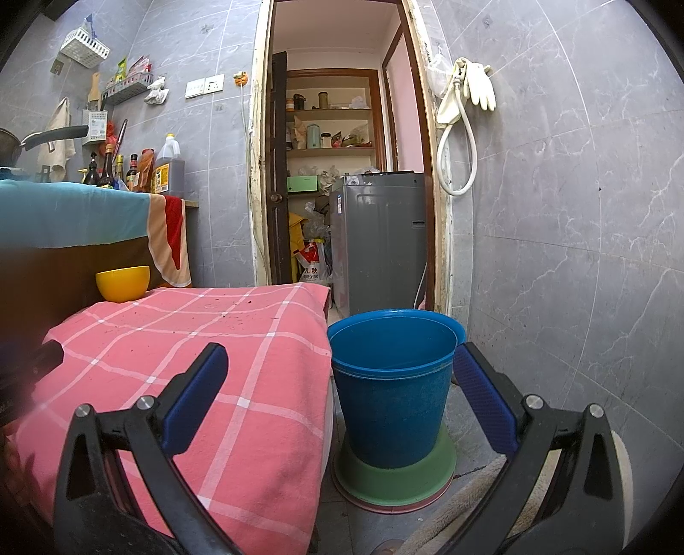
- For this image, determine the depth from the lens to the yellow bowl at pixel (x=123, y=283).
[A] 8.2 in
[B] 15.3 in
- B
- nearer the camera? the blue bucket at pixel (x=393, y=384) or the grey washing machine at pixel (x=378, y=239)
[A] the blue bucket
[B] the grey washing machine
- A
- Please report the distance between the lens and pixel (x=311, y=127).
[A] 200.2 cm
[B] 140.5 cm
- A
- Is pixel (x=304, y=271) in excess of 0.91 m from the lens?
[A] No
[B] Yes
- B
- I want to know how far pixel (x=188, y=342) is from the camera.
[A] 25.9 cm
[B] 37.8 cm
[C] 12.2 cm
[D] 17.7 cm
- A
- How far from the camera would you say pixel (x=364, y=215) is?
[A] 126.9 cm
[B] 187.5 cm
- A
